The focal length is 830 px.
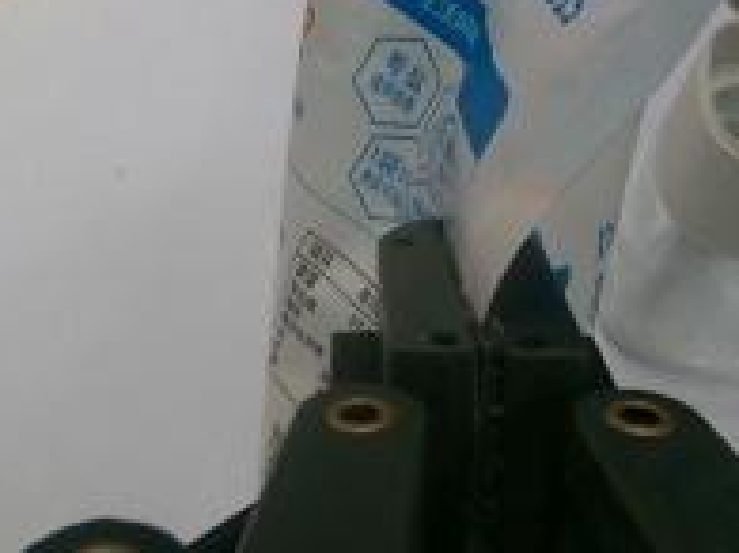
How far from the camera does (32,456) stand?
26.3cm

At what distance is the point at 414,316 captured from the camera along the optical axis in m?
0.093

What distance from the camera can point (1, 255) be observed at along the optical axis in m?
0.312

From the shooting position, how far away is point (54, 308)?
298 millimetres

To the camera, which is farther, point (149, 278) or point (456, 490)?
point (149, 278)

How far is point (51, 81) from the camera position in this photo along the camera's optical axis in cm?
37.2

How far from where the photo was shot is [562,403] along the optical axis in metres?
0.085

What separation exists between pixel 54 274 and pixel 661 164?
21.7cm

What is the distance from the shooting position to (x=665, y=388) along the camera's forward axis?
0.299 metres

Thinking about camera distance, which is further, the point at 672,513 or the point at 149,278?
the point at 149,278

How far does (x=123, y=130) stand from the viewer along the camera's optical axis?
356 millimetres

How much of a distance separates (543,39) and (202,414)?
0.209 meters

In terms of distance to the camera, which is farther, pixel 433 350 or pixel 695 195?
pixel 695 195

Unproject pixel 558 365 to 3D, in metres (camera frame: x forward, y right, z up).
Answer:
(0.085, 0.020, -0.009)

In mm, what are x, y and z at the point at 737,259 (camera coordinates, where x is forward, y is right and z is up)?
(249, 113, 5)

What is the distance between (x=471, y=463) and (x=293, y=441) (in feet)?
0.074

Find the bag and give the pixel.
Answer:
(430,100)

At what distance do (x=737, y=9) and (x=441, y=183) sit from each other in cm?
21.0
